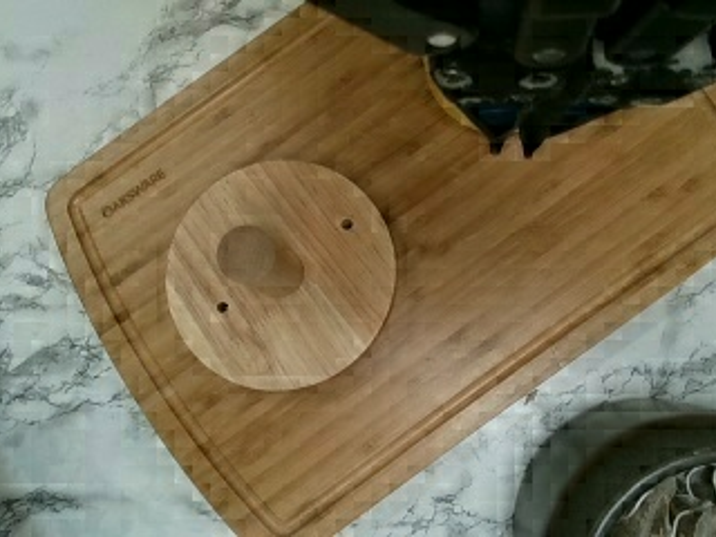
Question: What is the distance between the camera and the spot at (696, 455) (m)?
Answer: 0.283m

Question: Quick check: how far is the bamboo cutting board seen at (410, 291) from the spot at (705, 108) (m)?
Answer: 0.220m

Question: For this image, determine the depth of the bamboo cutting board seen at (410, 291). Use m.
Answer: 0.432m

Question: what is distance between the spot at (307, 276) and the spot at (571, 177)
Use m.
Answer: 0.177m

